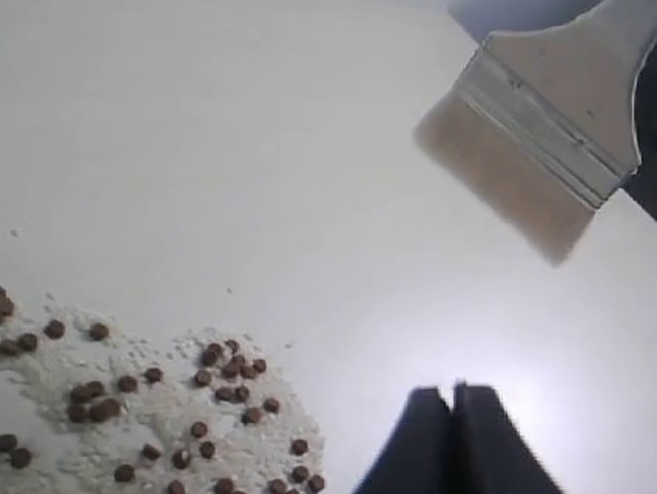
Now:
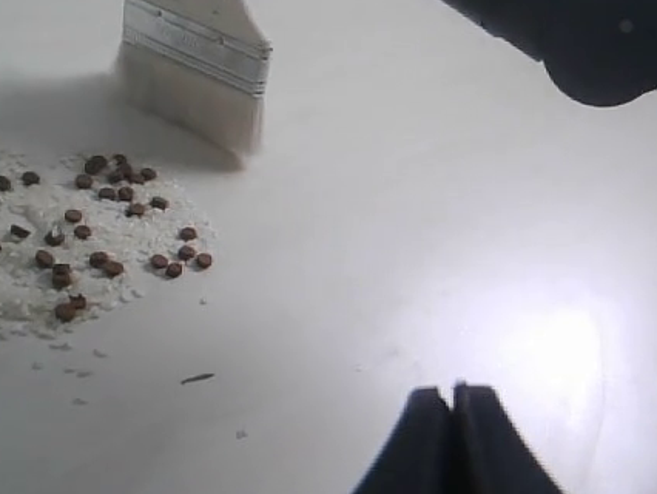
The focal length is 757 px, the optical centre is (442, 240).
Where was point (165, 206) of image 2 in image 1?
[278, 409]
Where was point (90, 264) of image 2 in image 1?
[215, 493]
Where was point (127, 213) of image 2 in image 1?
[243, 419]
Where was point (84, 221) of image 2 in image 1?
[208, 436]
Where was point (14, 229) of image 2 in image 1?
[146, 449]
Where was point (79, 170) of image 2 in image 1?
[197, 362]
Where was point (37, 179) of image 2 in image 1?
[160, 376]
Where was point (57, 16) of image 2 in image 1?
[161, 151]
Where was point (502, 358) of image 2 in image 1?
out of view
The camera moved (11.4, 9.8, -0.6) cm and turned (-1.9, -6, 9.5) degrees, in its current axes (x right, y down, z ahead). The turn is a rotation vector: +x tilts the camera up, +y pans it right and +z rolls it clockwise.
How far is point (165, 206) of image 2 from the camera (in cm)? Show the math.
Same point in image 1: (278, 409)
Lens distortion: small
Without the rotation = (278, 409) rotated by (1.9, 6, -9.5) degrees = (387, 398)
Disparity in x = 387 - 165 = 222 px
Pixels from centre = 387 - 442 = -55 px
Depth = (focal length * move right - pixels from centre * move ahead) / disparity = (757 * 11.4 - (-55) * (-0.6)) / 222 = (8629.8 - 33) / 222 = 8596.8 / 222 = 38.7 cm
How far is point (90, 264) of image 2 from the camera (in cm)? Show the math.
Same point in image 1: (215, 493)
Lens distortion: small
Without the rotation = (215, 493) rotated by (1.9, 6, -9.5) degrees = (342, 486)
Disparity in x = 342 - 90 = 252 px
Pixels from centre = 342 - 442 = -100 px
Depth = (focal length * move right - pixels from centre * move ahead) / disparity = (757 * 11.4 - (-100) * (-0.6)) / 252 = (8629.8 - 60) / 252 = 8569.8 / 252 = 34.0 cm
